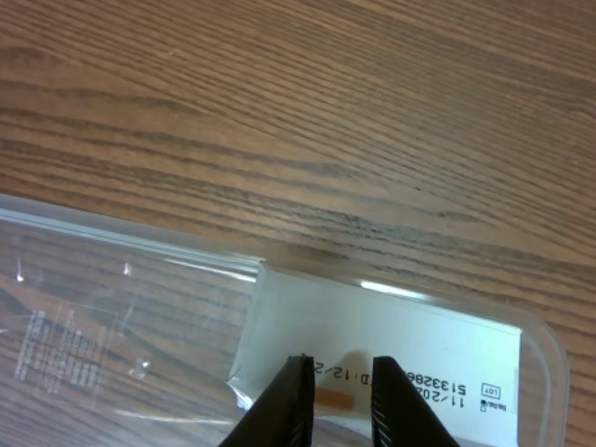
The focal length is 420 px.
**How much is the distance from the surface at (581, 239) to the surface at (28, 306)? Answer in a sentence.**
The surface at (28, 306) lies at a distance from the surface at (581, 239) of about 30.0cm.

**How far would I have to move to get from the surface at (492, 107) to the surface at (487, 171) in a straight line? Answer in a sentence.**
A straight line from the surface at (492, 107) to the surface at (487, 171) would be 3.8cm long.

**What distance separates the surface at (28, 306) from the camera? Answer in a sentence.**
In camera coordinates, the surface at (28, 306) has a depth of 23.2cm.

**The surface at (252, 153) is how far from the surface at (200, 99)? Answer in a sentence.**
Measured in 3D, the distance from the surface at (200, 99) to the surface at (252, 153) is 4.3cm.

**i need the depth for the surface at (269, 30)
Answer in a sentence.**
The surface at (269, 30) has a depth from the camera of 24.6cm.

**I want to know how far the surface at (492, 107) is from the camera. Answer in a sentence.**
Measured from the camera, the surface at (492, 107) is 23.4cm away.

**Report the depth value at the surface at (581, 239). Answer in a sentence.**
Measured from the camera, the surface at (581, 239) is 22.2cm away.

